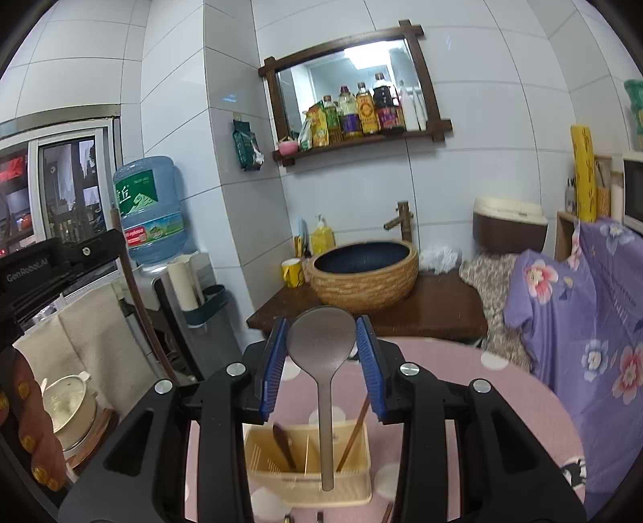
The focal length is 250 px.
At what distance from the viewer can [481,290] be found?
0.706m

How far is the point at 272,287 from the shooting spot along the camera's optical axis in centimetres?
102.8

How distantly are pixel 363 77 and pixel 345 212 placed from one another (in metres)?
0.620

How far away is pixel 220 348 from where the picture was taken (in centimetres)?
93.1

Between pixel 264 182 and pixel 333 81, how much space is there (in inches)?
21.71

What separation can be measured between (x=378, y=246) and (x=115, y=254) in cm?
92.4

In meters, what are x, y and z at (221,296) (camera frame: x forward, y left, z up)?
(0.841, 0.364, -0.129)

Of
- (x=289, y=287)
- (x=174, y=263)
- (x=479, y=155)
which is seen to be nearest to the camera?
(x=174, y=263)

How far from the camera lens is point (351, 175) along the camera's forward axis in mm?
1010

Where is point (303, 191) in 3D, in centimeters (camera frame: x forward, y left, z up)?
(111.3, 8.5, 32.2)

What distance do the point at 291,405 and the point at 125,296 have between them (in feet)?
2.704

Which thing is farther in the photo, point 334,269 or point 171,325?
point 334,269

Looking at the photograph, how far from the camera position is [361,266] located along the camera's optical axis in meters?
0.982

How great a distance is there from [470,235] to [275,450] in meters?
1.020

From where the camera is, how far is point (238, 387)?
7.2cm

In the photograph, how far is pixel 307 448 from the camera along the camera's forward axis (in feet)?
0.766

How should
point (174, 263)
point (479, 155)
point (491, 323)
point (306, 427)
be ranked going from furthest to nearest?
point (479, 155) > point (174, 263) > point (491, 323) > point (306, 427)

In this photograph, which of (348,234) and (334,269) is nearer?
(334,269)

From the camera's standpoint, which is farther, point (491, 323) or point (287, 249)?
point (287, 249)

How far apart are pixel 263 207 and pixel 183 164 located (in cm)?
38.8

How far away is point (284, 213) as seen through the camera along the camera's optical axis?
114.8 centimetres

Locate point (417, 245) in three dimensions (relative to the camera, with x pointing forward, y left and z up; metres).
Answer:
(1.010, -0.416, 0.067)

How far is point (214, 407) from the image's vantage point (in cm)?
5.9
